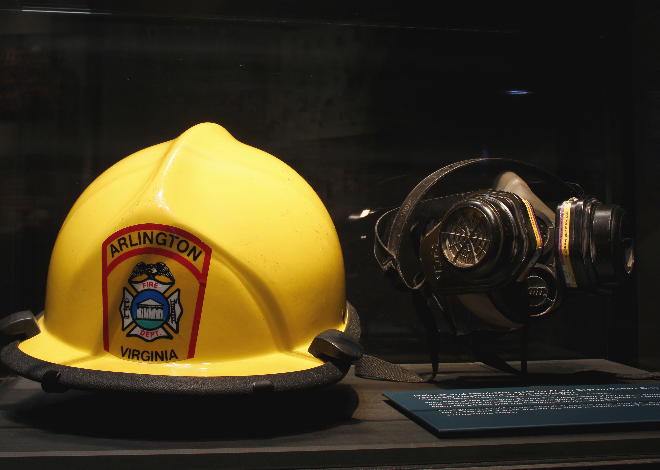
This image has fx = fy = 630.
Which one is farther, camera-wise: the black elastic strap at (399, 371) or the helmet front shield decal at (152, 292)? The black elastic strap
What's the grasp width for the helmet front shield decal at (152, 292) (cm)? Approximately 9.8 cm
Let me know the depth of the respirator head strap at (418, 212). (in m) Approximately 0.622 m
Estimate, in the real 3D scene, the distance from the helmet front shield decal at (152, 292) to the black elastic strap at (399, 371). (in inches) Approximately 10.1 in
